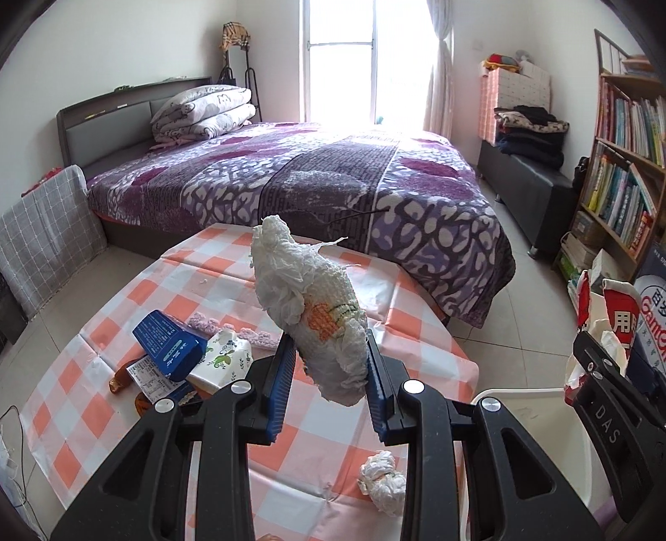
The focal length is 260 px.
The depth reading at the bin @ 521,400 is 9.9 inches.
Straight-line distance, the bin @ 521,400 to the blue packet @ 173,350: 17.6 inches.
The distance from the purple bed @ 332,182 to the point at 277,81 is 95.4 inches.
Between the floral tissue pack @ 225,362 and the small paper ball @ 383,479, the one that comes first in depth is the small paper ball.
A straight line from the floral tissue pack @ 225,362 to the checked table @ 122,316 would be 10.4 inches long.
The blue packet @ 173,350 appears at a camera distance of 9.3 inches.
